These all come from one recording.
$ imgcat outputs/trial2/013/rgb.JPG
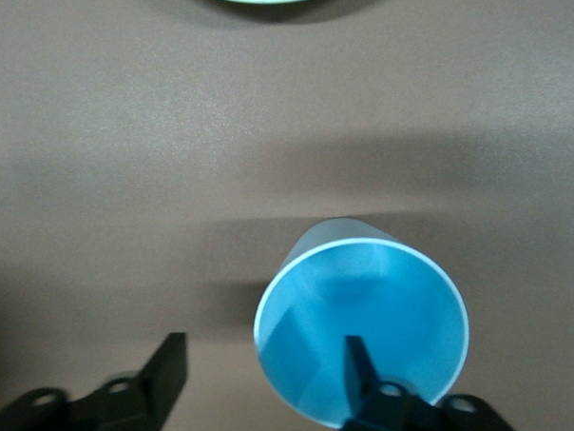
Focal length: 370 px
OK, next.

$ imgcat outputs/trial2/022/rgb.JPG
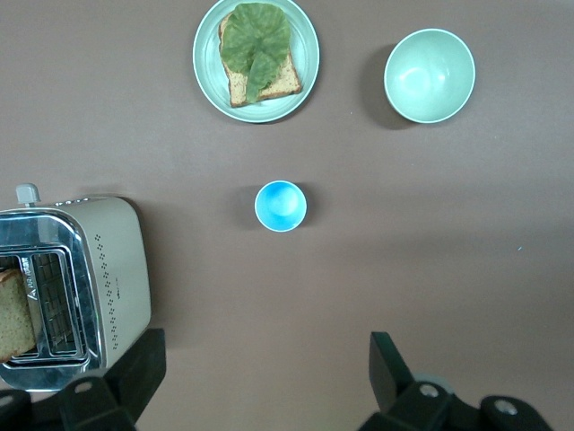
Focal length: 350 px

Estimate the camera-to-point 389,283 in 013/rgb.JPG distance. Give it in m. 0.205 m
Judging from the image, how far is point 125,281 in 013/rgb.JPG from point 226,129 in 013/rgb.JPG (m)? 0.110 m
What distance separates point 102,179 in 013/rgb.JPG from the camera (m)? 0.209 m
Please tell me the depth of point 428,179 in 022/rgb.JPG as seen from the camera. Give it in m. 0.592 m
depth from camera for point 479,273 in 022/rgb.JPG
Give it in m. 0.617 m
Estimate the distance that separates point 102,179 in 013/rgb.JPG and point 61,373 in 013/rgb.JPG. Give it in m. 0.134 m
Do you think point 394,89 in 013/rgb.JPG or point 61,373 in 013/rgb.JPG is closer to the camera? Point 394,89 in 013/rgb.JPG
